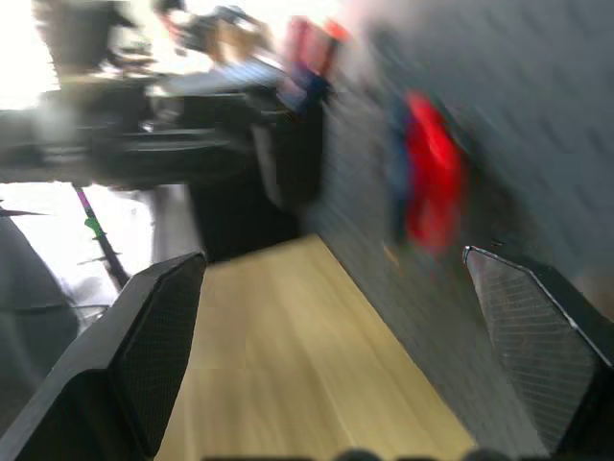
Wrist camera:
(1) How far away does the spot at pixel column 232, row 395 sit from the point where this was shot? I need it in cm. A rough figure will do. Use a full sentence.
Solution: The depth of the spot at pixel column 232, row 395 is 39 centimeters.
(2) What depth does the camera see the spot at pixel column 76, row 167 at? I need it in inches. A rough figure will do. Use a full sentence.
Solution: The spot at pixel column 76, row 167 has a depth from the camera of 8 inches.
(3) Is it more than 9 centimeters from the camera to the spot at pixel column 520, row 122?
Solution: Yes.
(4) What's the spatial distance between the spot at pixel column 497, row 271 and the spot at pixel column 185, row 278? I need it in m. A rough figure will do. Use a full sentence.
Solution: Going straight from the spot at pixel column 497, row 271 to the spot at pixel column 185, row 278 covers 0.08 meters.
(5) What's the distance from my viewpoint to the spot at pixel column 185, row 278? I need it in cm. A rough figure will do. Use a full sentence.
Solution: The camera sees the spot at pixel column 185, row 278 at a depth of 9 centimeters.
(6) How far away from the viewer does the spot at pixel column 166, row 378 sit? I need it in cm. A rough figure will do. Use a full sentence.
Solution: Seen from the camera, the spot at pixel column 166, row 378 lies at a depth of 8 centimeters.
